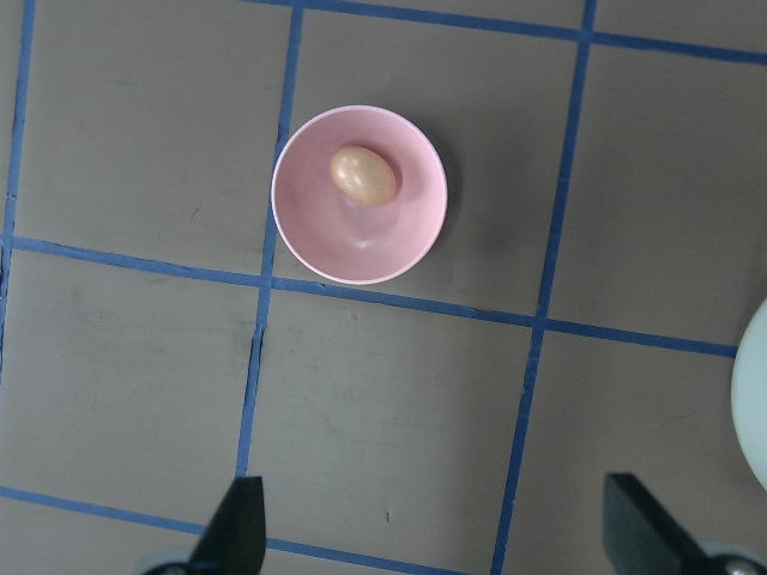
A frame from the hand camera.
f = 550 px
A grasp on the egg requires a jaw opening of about 4 centimeters.
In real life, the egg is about 6 centimeters long.
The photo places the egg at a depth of 45 centimeters.
